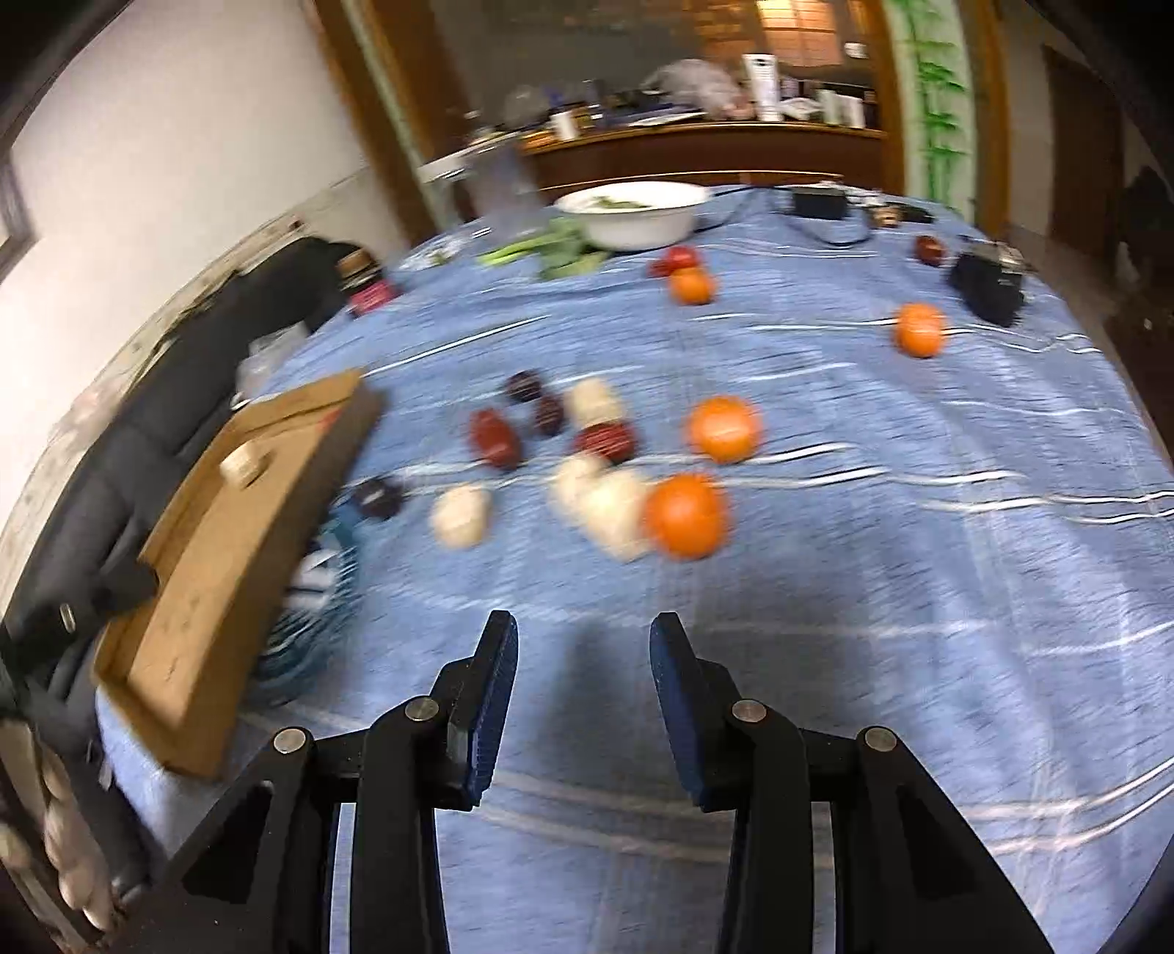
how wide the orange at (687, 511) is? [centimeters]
3.3 cm
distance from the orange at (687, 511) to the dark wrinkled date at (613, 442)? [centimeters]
6.6 cm
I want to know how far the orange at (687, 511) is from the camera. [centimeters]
16.6 cm
